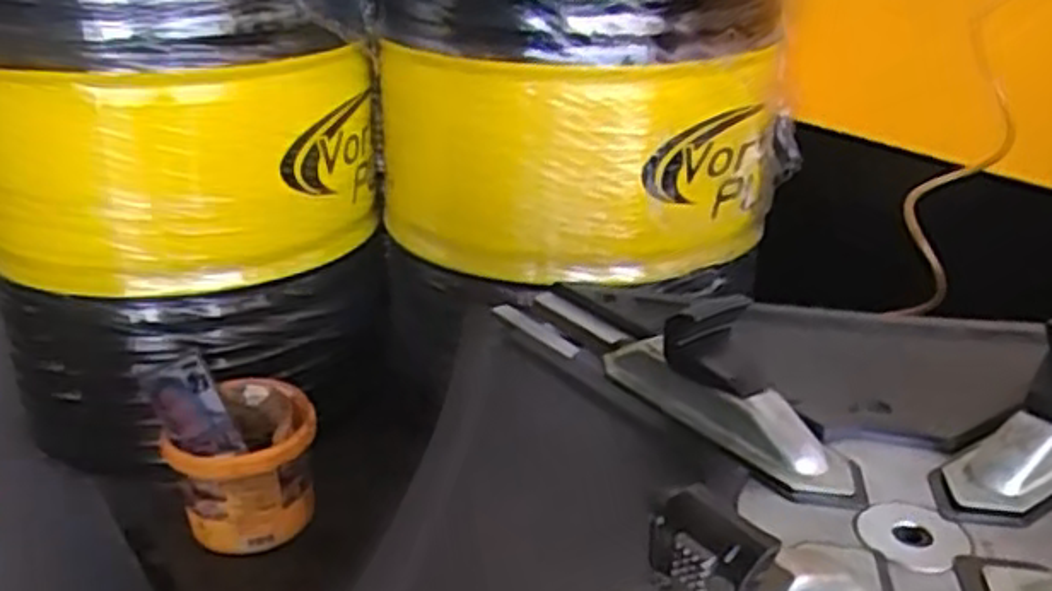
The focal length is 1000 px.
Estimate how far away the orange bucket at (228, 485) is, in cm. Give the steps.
Edges: (237, 379), (237, 555)
Real span ≈ 22.0 cm
Span in pixels = 555 - 379 = 176 px
Distance from the camera = focal length · real span / span in pixels = 1000 · 22.0 / 176 = 125.0 cm
